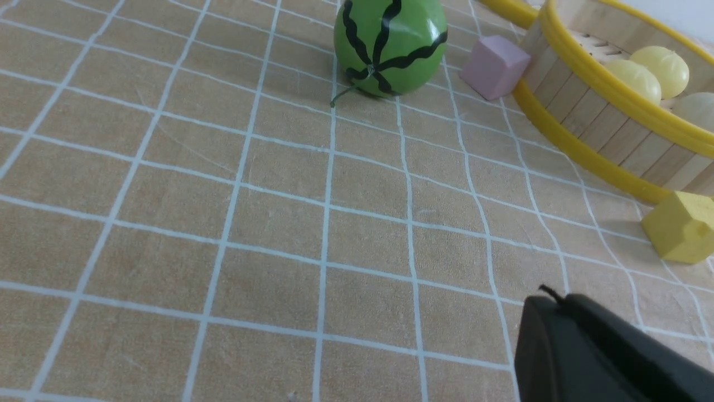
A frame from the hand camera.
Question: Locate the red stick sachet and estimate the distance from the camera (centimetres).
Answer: There isn't a red stick sachet in this view.

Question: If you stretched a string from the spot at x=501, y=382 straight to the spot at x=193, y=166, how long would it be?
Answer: 18.1 centimetres

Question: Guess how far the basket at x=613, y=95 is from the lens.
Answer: 36.1 centimetres

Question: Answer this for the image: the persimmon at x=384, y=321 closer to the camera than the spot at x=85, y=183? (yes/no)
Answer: I can't spot any persimmon.

